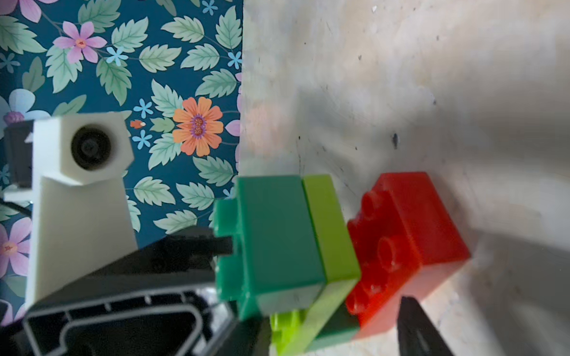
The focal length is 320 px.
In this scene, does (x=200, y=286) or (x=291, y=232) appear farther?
(x=200, y=286)

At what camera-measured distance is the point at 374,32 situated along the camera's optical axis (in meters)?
0.14

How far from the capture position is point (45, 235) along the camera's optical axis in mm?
168

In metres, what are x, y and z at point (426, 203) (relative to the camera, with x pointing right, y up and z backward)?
(0.047, -0.007, -0.103)

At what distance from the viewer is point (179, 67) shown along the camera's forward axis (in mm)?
617

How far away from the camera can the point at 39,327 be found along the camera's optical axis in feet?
0.45

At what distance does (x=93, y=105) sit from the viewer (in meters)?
0.59

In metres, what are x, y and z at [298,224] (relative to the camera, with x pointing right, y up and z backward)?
(0.005, -0.011, -0.091)

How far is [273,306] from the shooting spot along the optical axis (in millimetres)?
87

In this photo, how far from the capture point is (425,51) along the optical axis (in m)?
0.11

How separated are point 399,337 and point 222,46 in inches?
24.55

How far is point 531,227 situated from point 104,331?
0.15 metres

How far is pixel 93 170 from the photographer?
171 millimetres

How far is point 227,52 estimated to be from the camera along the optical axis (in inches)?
24.84

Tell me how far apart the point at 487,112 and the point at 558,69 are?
0.02 m

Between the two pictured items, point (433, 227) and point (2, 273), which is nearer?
point (433, 227)

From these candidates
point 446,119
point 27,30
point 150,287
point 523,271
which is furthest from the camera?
point 27,30

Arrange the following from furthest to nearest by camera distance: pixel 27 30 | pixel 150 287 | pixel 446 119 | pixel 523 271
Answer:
1. pixel 27 30
2. pixel 150 287
3. pixel 446 119
4. pixel 523 271

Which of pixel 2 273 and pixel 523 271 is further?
pixel 2 273

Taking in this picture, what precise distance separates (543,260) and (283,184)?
0.07 m

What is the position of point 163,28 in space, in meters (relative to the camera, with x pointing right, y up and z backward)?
(-0.221, 0.262, -0.600)

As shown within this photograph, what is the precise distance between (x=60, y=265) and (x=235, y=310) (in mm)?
105
